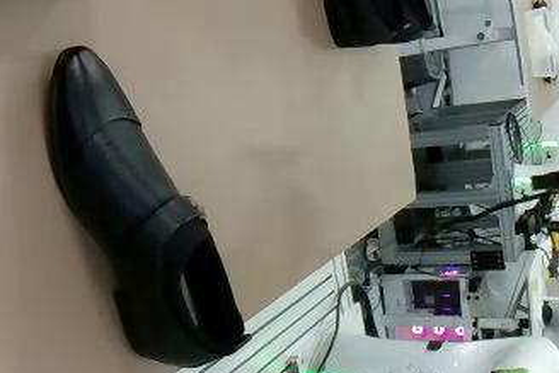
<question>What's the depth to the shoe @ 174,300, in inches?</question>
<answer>Roughly 18.0 inches.</answer>
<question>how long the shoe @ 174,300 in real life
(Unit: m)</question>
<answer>Roughly 0.267 meters.</answer>
